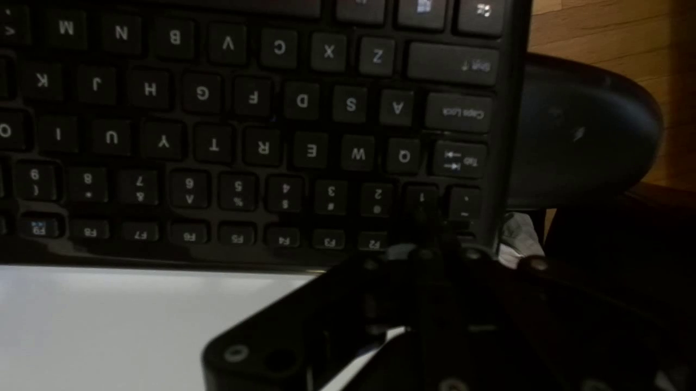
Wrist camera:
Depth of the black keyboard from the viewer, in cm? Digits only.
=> 15.6
